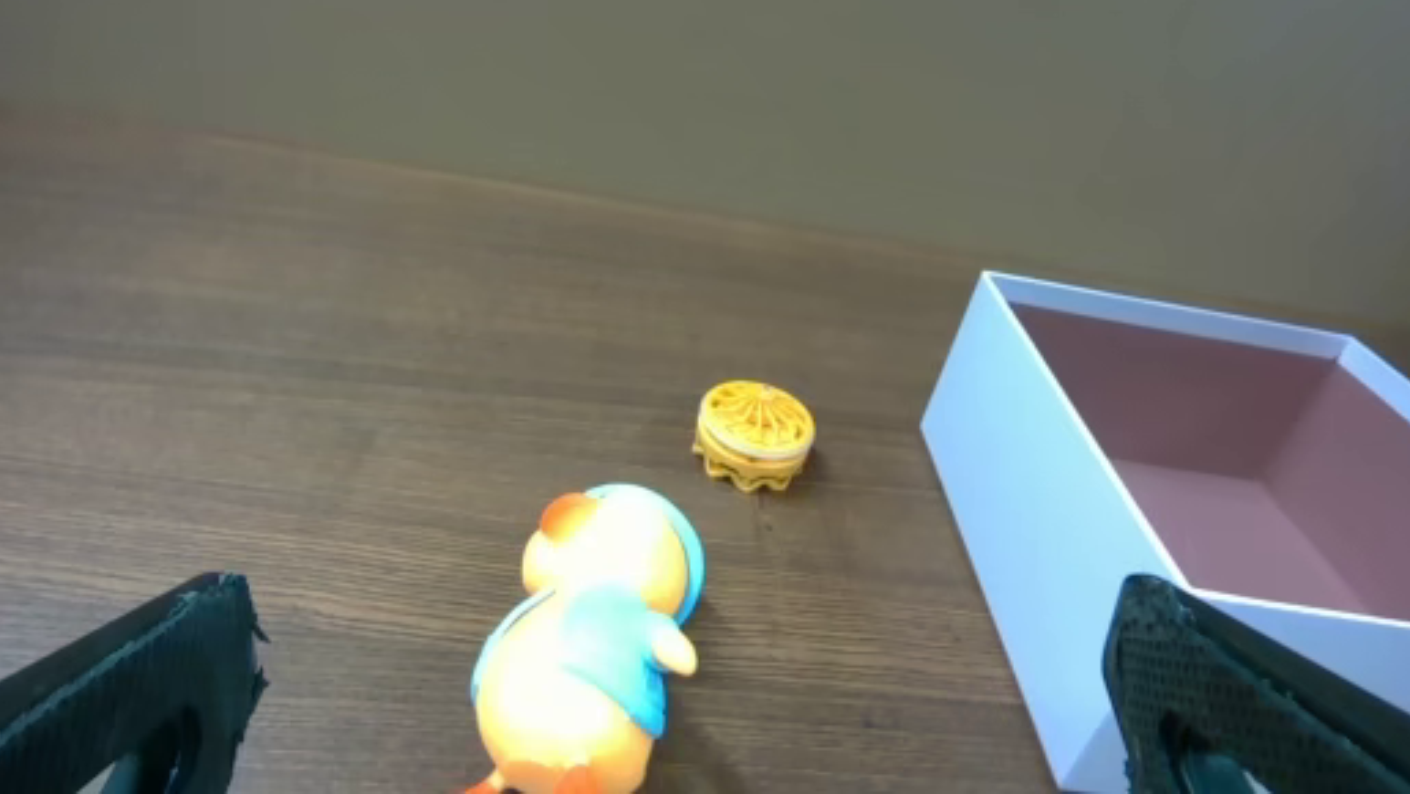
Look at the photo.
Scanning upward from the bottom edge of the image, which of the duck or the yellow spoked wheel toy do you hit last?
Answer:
The yellow spoked wheel toy
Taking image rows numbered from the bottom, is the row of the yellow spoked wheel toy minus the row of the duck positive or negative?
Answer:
Positive
